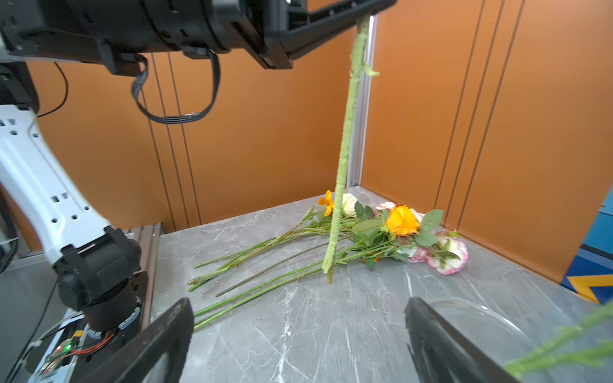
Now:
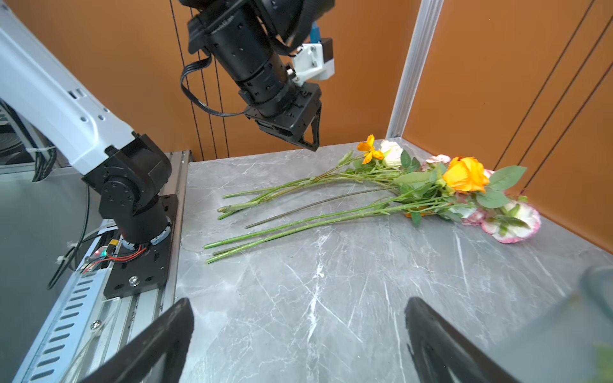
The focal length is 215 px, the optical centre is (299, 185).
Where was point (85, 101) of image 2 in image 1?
[65, 203]
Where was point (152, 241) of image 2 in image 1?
[120, 326]
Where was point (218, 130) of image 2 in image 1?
[189, 198]
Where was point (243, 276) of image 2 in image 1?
[213, 348]
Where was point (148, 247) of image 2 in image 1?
[116, 333]
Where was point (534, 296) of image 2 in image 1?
[471, 321]
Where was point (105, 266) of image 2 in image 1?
[67, 362]
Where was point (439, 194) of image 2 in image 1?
[386, 239]
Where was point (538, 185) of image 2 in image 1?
[468, 216]
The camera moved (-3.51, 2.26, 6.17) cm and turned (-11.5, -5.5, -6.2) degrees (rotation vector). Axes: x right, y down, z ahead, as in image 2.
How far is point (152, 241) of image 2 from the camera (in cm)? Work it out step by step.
In image 1: (120, 326)
Lens distortion: small, but non-square pixels can throw off triangulation
Depth ≈ 33.2 cm
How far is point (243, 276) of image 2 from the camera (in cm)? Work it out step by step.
In image 1: (213, 348)
Lens distortion: small, but non-square pixels can throw off triangulation
Depth ≈ 31.0 cm
